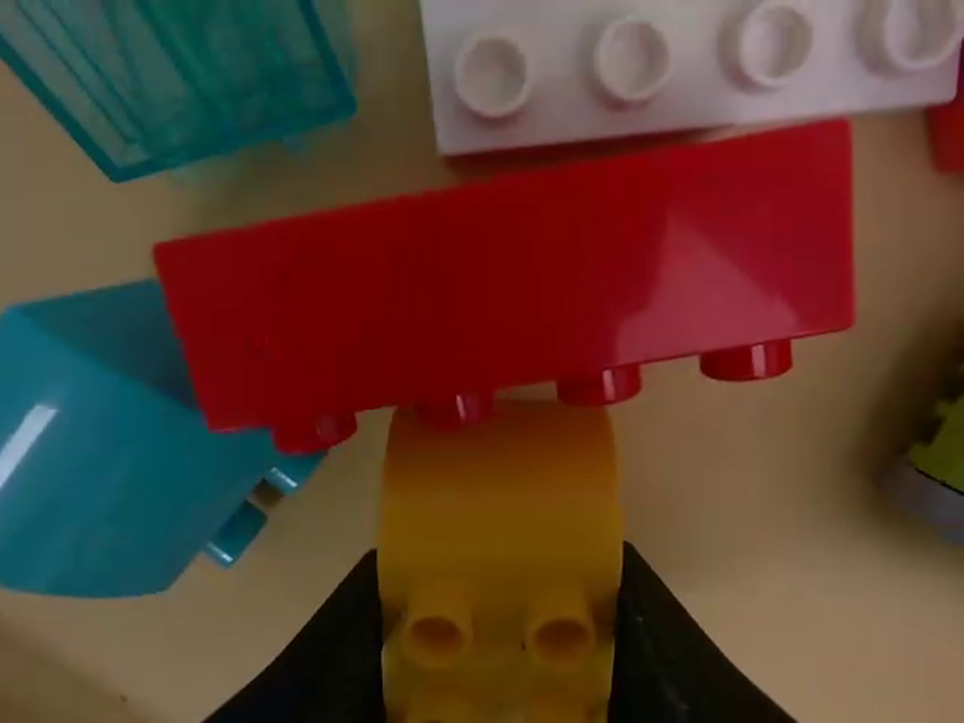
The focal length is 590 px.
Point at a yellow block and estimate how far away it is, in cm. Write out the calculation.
Position in the image: (500, 538)
Opposite edges: (378, 562), (621, 562)
Size in the image = 621 - 378 = 243 px
Actual size ≈ 3.0 cm
Depth = focal length × actual size / size in the image = 590 × 3.0 / 243 = 7.3 cm
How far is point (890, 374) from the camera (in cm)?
9.4
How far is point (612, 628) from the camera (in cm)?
7.7
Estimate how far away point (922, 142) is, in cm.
8.5
